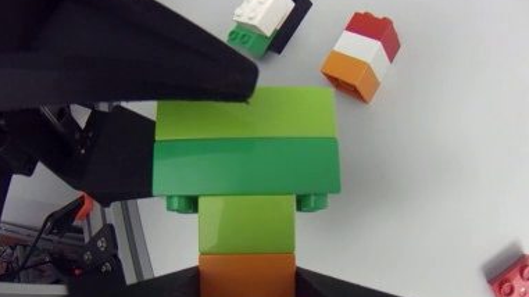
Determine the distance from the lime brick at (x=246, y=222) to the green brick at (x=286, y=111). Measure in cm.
4.0 cm
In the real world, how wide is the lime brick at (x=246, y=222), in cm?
1.8 cm
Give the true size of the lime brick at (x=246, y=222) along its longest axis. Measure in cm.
3.0 cm
